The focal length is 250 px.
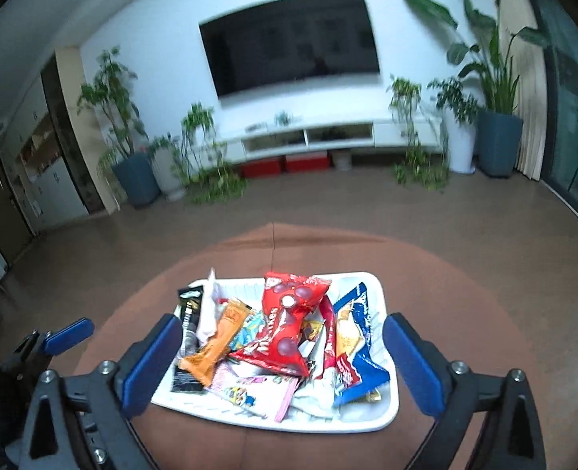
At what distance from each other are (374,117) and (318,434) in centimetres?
178.5

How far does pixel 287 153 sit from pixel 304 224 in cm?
80.4

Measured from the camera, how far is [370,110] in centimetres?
166.9

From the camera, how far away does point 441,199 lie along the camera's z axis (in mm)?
1292

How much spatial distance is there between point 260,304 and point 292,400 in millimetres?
132

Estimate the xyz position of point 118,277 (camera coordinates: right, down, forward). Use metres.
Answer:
(-1.042, 0.254, 1.209)

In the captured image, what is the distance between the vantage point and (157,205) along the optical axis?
1.981 meters

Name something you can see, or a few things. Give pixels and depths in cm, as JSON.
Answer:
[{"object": "tray", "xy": [377, 423], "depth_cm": 15.3}]

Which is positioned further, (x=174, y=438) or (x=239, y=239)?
(x=239, y=239)

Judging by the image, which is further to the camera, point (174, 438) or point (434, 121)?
point (434, 121)

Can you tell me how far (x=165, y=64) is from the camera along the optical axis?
59.80 inches

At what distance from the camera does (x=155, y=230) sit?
5.251 ft

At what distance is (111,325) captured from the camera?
30.6cm

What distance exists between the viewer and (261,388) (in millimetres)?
200

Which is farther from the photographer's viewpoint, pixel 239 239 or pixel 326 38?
pixel 326 38

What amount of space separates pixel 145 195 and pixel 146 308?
199.3 centimetres

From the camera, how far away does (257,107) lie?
1.780 m

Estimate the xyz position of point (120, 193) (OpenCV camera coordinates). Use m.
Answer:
(-1.788, -0.461, 2.127)
